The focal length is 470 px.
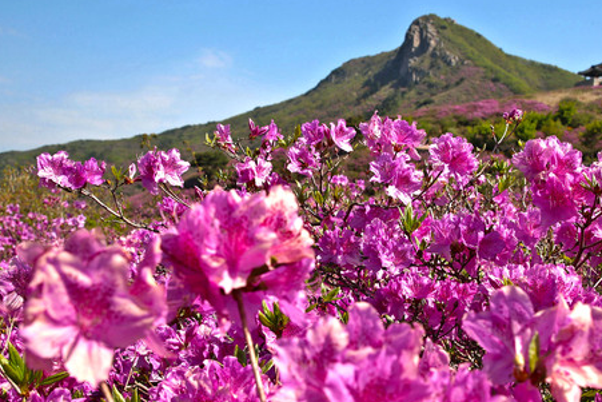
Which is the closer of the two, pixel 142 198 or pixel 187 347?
pixel 187 347

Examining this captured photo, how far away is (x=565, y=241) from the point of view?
2.31 meters

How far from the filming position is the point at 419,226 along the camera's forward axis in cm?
266

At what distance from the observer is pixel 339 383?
75cm

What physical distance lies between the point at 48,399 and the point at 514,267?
1.65 meters

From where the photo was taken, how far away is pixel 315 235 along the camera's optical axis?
3137 millimetres

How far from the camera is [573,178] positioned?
182cm

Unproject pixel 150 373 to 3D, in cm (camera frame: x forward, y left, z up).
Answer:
(259, 79, -91)

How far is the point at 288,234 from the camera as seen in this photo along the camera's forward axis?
0.95m

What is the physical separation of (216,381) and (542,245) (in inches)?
139

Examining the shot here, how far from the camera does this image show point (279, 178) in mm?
3293

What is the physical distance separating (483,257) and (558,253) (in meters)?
1.00

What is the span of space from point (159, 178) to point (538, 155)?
2281 mm

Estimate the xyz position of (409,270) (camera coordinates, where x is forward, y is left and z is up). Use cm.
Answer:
(265, -63, -40)

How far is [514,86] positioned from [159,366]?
2967 inches

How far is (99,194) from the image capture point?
47.1ft

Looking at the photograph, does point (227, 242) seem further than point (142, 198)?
No

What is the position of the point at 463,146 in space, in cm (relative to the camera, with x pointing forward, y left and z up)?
(281, -101, 34)

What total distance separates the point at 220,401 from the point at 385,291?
1266mm

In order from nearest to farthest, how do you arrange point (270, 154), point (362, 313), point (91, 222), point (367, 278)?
point (362, 313), point (367, 278), point (270, 154), point (91, 222)

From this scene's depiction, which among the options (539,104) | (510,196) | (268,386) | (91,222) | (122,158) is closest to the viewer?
(268,386)

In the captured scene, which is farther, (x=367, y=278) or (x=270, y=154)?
(x=270, y=154)

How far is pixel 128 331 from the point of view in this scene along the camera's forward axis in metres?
0.85
